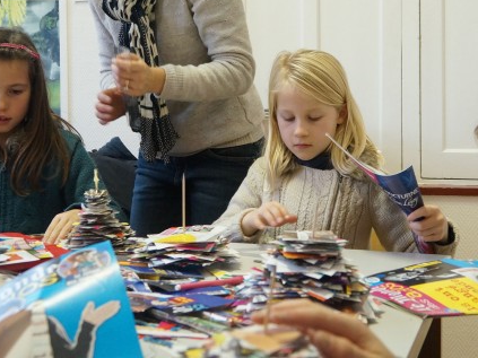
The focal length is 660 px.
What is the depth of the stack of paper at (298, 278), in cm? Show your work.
Edges: (236, 293), (372, 304)
Actual size ≈ 18.4 cm
Size in the image = √((372 - 236)² + (304 - 293)²) = 136 px
Distance from the camera = focal length · actual size / size in the image = 660 · 18.4 / 136 = 89.3 cm
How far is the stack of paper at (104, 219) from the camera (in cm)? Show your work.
Edges: (66, 241), (133, 241)
Actual size ≈ 12.9 cm
Size in the image = 133 - 66 = 67 px
Distance from the camera = focal length · actual size / size in the image = 660 · 12.9 / 67 = 127.1 cm
